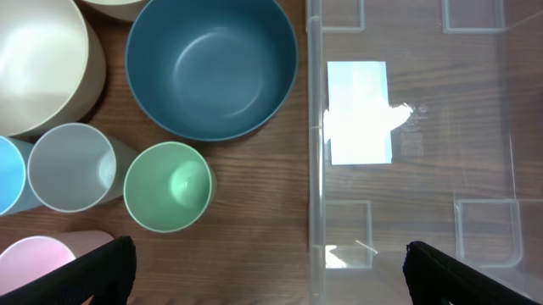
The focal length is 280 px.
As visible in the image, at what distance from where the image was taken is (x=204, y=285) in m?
0.310

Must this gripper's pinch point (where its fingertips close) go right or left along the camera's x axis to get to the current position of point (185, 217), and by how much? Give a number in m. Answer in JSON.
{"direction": "left", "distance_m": 0.088}

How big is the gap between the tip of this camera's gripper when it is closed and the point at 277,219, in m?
0.226

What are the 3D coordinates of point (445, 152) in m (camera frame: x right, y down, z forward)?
(0.204, -0.002, 0.323)

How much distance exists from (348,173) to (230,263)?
170 mm

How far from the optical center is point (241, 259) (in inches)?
12.32

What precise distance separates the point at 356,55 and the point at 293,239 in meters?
0.230

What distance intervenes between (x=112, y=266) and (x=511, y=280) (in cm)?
41.0

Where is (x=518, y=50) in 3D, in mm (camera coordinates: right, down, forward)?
(303, -128, 336)

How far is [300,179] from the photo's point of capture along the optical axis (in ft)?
1.054

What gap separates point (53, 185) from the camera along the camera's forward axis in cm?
25.4

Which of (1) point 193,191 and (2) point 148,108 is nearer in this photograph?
(2) point 148,108

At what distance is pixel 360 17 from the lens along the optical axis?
13.15 inches

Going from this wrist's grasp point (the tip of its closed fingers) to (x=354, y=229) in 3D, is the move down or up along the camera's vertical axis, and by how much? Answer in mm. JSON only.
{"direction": "down", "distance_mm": 53}

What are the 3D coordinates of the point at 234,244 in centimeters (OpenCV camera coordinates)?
(-4.4, 10.4, 31.4)

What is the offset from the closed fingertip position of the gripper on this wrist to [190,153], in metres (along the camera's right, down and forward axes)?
(-0.083, -0.034, 0.183)

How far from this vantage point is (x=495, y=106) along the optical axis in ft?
1.082

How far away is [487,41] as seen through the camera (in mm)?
336

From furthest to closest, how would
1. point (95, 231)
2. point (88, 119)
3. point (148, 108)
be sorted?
point (88, 119) > point (95, 231) > point (148, 108)

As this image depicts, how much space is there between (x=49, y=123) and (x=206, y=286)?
0.763ft

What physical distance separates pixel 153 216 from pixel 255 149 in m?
0.131

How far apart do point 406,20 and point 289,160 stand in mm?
225

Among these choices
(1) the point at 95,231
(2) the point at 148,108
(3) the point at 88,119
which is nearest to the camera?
(2) the point at 148,108

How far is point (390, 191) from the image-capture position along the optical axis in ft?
1.043

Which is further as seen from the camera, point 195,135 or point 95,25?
point 95,25

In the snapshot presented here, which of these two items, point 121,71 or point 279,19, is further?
point 121,71

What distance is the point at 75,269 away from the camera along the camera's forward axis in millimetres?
68
